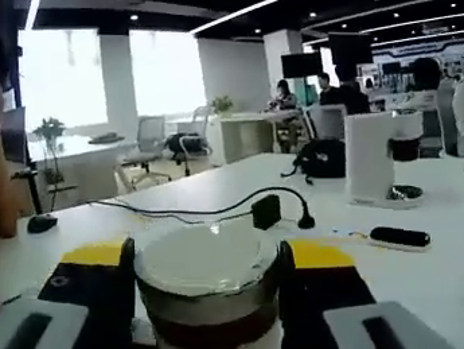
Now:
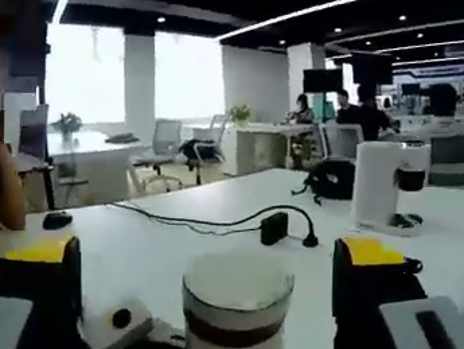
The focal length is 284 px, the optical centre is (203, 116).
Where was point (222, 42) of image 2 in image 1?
[197, 35]
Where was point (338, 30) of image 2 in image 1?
[313, 14]
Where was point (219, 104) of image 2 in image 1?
[200, 96]
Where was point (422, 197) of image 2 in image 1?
[419, 167]
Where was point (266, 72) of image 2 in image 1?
[245, 61]
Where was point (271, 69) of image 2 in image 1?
[248, 58]
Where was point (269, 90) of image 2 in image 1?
[249, 80]
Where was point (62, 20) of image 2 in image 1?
[35, 26]
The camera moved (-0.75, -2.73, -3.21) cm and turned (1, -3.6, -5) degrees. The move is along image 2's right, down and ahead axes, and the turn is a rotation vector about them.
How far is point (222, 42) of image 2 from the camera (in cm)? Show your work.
In image 1: (197, 35)
Lens distortion: small
Corrected for the turn = (197, 35) rotated by (-1, 3.6, 5) degrees = (222, 41)
Disparity in y = 41 - 42 = -1 px, too small to triangulate
Depth by eye ≈ 611.7 cm
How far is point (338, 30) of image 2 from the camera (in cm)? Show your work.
In image 1: (313, 14)
Lens distortion: too large to triangulate
Depth by eye ≈ 542.1 cm
